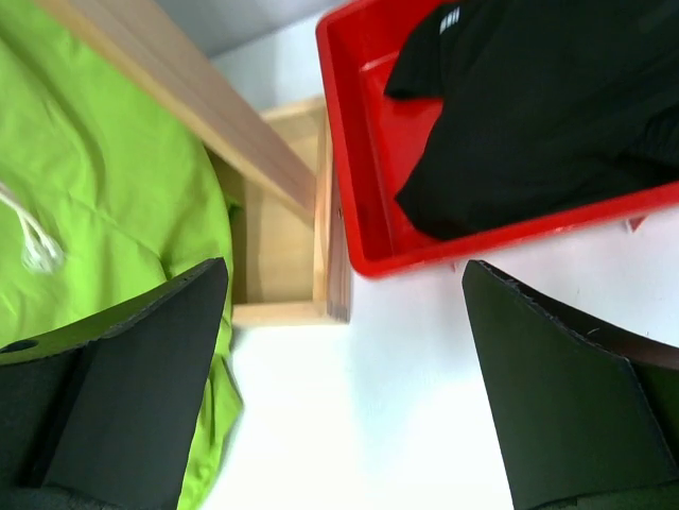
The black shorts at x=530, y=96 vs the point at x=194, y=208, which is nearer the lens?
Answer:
The black shorts at x=530, y=96 is nearer.
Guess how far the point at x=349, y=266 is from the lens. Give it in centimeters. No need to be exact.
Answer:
Estimated at 43 centimeters.
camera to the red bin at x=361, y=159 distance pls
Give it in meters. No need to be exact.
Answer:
Around 0.42 meters.
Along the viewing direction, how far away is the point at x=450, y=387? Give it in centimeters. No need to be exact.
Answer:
36 centimeters, roughly.
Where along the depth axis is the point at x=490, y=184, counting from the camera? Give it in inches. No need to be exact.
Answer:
It's about 13 inches away.
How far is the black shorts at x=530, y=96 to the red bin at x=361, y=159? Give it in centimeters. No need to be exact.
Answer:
That's roughly 16 centimeters.
